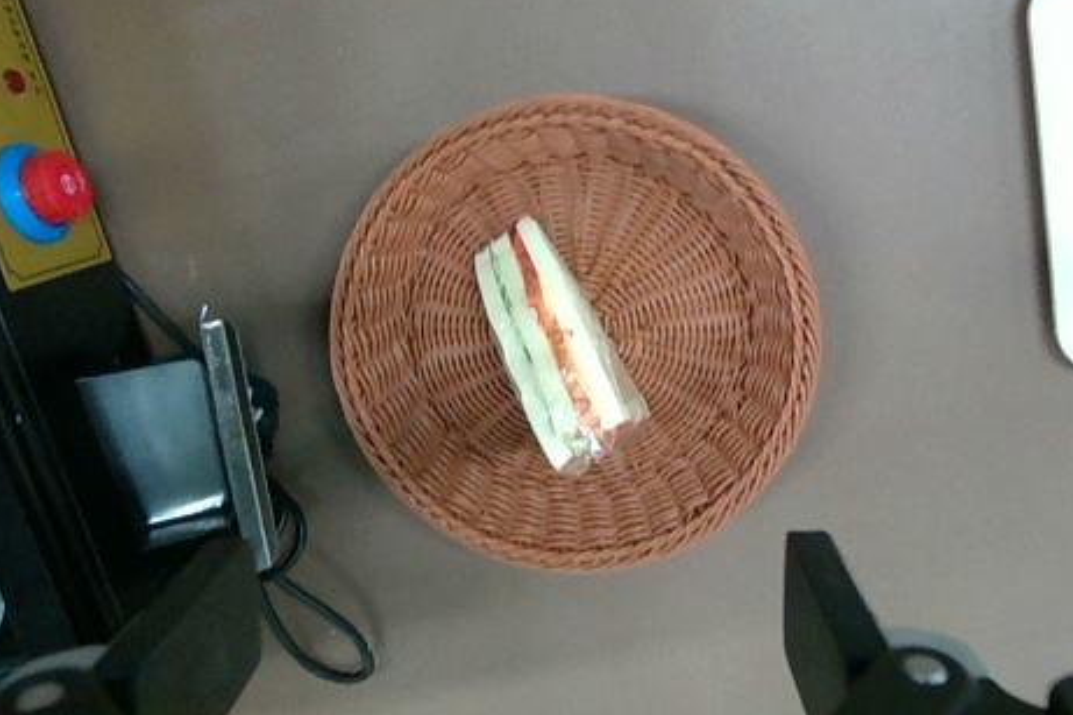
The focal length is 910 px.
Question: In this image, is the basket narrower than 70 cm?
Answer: yes

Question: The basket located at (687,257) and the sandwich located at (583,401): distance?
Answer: Straight line: 14 cm.

